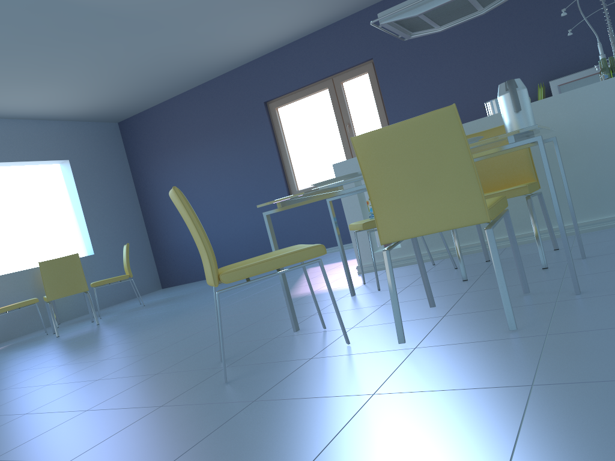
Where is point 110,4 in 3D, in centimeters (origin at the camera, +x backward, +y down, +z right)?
(-420, -178, -155)

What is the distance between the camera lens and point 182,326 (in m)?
3.48

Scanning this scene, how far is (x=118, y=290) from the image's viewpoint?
23.4 feet

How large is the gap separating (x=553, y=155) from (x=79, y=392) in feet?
9.05

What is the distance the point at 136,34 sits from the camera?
488 cm

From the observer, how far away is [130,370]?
8.16 ft

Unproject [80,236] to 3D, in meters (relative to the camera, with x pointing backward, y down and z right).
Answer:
(-7.00, 0.07, -2.98)

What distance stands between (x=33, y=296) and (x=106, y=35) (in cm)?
316

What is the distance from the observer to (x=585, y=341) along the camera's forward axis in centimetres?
136

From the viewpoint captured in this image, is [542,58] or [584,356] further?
[542,58]

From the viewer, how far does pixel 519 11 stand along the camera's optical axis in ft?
16.4

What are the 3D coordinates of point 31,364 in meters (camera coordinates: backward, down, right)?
(-3.53, 0.89, -1.83)

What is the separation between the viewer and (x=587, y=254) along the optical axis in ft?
7.94

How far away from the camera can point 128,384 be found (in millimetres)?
2200

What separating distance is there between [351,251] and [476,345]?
432 centimetres

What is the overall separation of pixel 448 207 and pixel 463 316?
47 centimetres

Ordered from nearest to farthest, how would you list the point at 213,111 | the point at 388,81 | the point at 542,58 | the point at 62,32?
the point at 62,32
the point at 542,58
the point at 388,81
the point at 213,111

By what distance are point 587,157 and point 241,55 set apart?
14.1ft

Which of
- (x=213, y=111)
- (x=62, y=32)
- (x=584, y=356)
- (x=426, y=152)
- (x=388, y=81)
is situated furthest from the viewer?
(x=213, y=111)

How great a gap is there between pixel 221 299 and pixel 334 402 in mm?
3124

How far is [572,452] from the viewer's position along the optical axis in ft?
2.87

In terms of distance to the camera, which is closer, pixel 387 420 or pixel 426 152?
pixel 387 420
